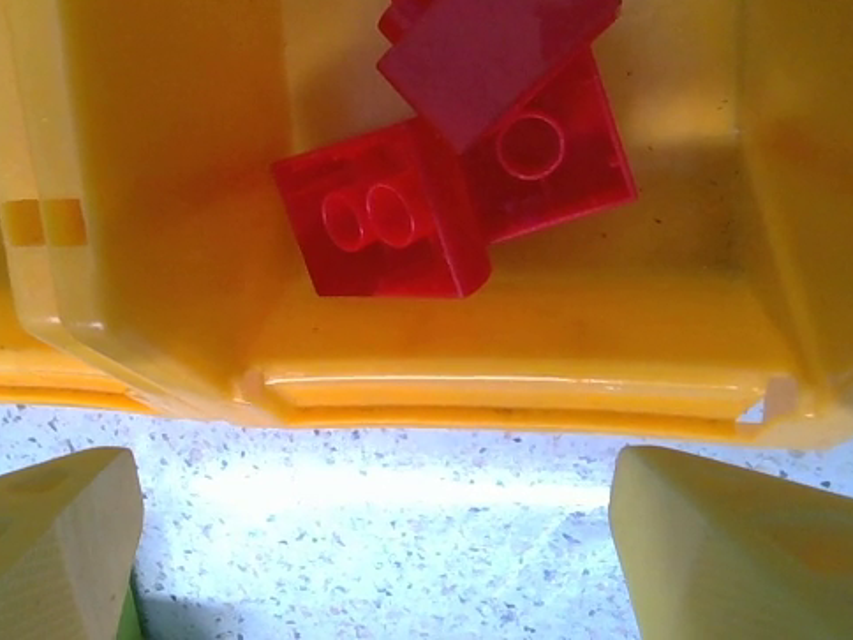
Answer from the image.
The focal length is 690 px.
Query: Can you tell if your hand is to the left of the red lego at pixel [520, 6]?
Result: yes
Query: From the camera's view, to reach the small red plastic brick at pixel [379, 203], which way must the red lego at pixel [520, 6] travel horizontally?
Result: left
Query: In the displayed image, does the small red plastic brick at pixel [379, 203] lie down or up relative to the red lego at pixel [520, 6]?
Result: down
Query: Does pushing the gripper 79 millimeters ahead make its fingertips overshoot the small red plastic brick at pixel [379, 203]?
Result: yes
